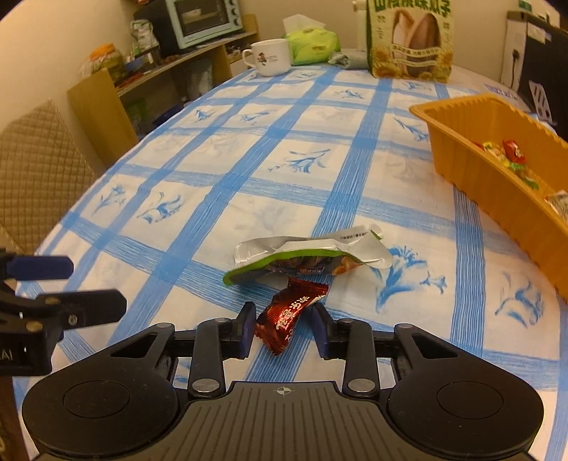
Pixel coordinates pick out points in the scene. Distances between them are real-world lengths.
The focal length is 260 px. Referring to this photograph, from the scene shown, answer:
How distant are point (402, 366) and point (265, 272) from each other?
13.5 cm

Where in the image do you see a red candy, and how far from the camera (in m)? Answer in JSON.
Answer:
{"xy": [287, 315], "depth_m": 0.140}

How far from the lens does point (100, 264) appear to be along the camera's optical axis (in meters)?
0.234

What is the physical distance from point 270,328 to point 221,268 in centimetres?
8.6

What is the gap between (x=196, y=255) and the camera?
0.222 metres

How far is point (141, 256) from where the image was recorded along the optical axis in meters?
0.231

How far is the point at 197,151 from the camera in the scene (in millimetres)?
337

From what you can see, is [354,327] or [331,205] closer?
[354,327]

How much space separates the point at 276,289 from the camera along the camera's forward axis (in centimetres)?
19.1

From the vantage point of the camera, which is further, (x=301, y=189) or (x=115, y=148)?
(x=115, y=148)

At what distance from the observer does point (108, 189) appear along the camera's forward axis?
1.066ft

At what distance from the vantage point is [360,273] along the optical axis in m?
0.188

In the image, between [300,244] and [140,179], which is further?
[140,179]

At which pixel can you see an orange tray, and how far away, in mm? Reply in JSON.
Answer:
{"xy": [461, 177], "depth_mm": 210}

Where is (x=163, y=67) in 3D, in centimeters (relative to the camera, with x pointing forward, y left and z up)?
(74.1, 44.1, 65.3)

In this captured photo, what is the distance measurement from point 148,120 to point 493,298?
1.418 m

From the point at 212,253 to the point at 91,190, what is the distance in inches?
11.72

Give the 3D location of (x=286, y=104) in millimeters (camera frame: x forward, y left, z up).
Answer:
(393, -5, 231)

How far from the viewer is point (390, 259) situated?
0.170 meters

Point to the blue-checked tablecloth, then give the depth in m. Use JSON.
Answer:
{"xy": [248, 177], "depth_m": 0.278}
